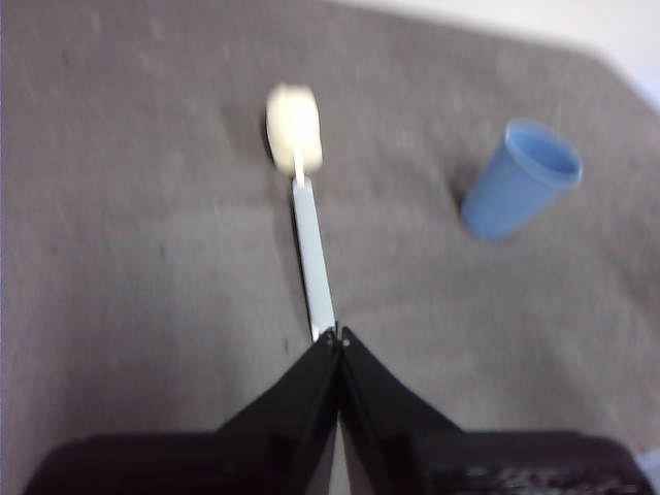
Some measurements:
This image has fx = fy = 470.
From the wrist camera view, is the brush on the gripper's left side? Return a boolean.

True

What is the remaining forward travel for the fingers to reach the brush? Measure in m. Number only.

0.25

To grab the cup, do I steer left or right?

right

